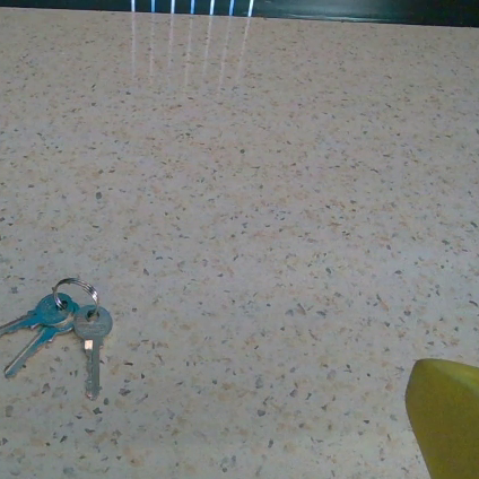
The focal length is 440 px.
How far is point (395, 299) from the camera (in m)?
0.207
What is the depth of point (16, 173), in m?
0.250
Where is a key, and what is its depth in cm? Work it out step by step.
Location: (93, 325)
Edge pixels: (93, 306), (93, 399)
Apparent size = 399 - 306 = 93 px
Physical size ≈ 3.9 cm
Depth = focal length * physical size / apparent size = 440 * 3.9 / 93 = 18.5 cm
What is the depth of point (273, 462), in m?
0.157
